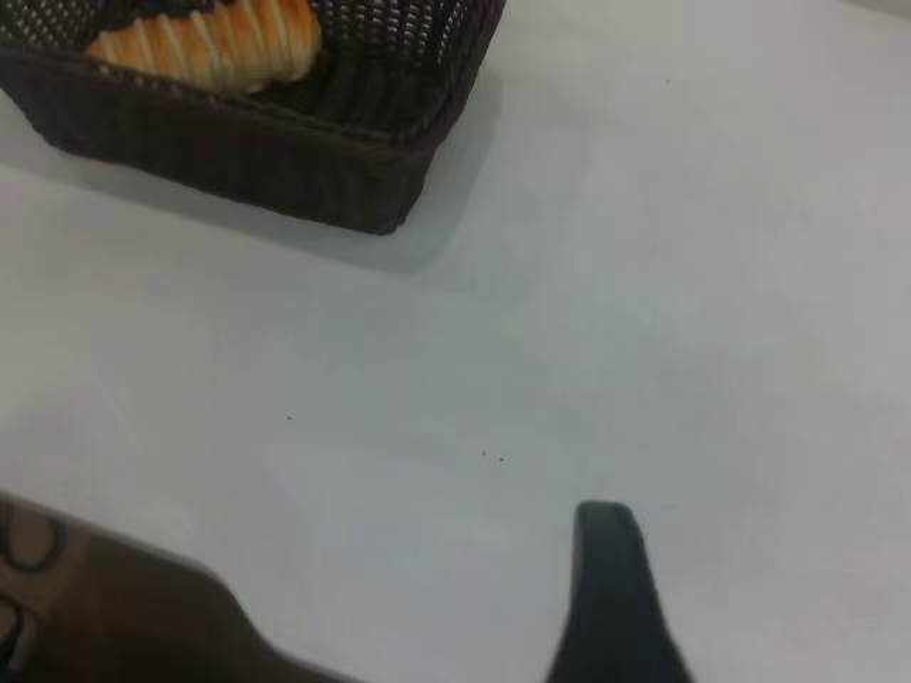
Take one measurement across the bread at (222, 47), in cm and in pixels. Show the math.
Actual size ≈ 14.0 cm
Endpoints: (87, 47), (319, 47)
Size in pixels = 319 − 87 = 232 px
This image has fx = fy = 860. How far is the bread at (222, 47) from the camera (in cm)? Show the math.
Depth = focal length × actual size ÷ size in pixels = 860 × 14.0 ÷ 232 = 51.9 cm
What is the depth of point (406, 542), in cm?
44.2
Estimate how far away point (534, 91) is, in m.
0.612
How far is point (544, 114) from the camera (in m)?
0.601
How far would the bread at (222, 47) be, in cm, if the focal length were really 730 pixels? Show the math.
Depth = focal length × actual size ÷ size in pixels = 730 × 14.0 ÷ 232 = 44.1 cm
